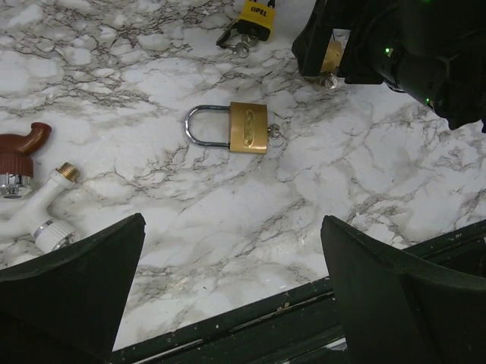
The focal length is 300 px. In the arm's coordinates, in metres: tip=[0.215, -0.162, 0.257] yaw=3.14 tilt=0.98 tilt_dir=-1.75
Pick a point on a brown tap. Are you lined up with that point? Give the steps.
Brown tap: at (16, 147)
Where the gripper would land if lowered straight down: (192, 216)
Gap right in the picture ≈ -0.192 m
Gap up in the picture ≈ 0.077 m
Picture right, in the arm's axes = (cos(yaw), sin(yaw)) = (cos(3.14), sin(3.14)) = (-1.000, 0.002)
Picture up, in the arm's axes = (-sin(yaw), cos(yaw)) = (-0.002, -1.000)
Move = gap right × picture right + gap up × picture up = -0.192 × (-1.000, 0.002) + 0.077 × (-0.002, -1.000) = (0.192, -0.077) m
Goal = tip + move = (0.215, -0.162) + (0.192, -0.077) = (0.407, -0.239) m
Distance to move = √(0.192² + (-0.077)²) = 0.207 m
Lined up (within 0.02 m)? 0.207 ≥ 0.02, so no
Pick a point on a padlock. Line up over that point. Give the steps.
Padlock: at (248, 117)
Where the gripper would land if lowered straight down: (192, 216)
Gap right in the picture ≈ 0.071 m
Gap up in the picture ≈ 0.129 m
Picture right, in the arm's axes = (cos(yaw), sin(yaw)) = (cos(3.14), sin(3.14)) = (-1.000, 0.002)
Picture up, in the arm's axes = (-sin(yaw), cos(yaw)) = (-0.002, -1.000)
Move = gap right × picture right + gap up × picture up = 0.071 × (-1.000, 0.002) + 0.129 × (-0.002, -1.000) = (-0.071, -0.129) m
Goal = tip + move = (0.215, -0.162) + (-0.071, -0.129) = (0.144, -0.291) m
Distance to move = √((-0.071)² + (-0.129)²) = 0.147 m
Lined up already (within 0.02 m)? 0.147 ≥ 0.02, so no
